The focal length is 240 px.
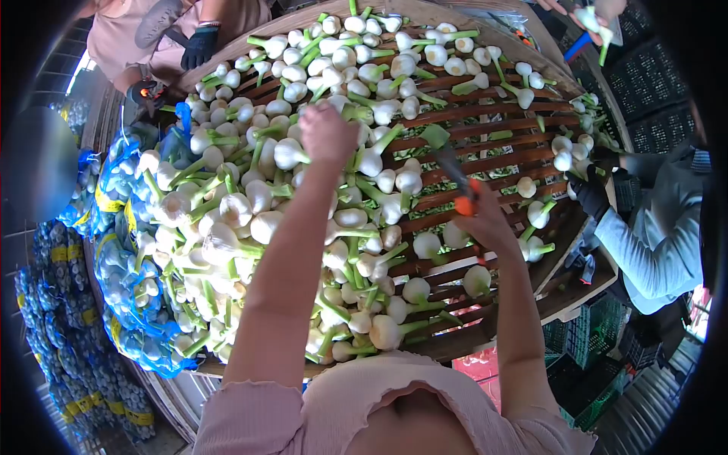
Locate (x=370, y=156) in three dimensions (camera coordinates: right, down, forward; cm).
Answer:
(1.9, -15.1, 43.0)

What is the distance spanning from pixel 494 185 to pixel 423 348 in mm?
396

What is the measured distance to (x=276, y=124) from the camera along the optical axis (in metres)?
0.44

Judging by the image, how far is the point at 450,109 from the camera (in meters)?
0.46

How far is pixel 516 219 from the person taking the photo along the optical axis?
48.5cm

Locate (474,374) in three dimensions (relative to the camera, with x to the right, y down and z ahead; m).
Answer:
(0.783, 0.956, 1.269)

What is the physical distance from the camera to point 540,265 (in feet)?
1.40

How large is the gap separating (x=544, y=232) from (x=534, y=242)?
85mm

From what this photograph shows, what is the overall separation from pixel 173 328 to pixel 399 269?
27.59 inches

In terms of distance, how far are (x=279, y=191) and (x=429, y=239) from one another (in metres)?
0.31

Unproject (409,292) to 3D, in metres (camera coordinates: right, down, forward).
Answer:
(0.103, 0.118, 0.475)

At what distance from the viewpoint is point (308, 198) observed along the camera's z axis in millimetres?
252

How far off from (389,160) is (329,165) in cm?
27.1

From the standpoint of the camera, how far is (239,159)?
0.44m

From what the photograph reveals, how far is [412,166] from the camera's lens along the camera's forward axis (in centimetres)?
44.2

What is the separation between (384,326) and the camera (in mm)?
413

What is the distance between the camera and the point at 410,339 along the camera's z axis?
50.2 cm
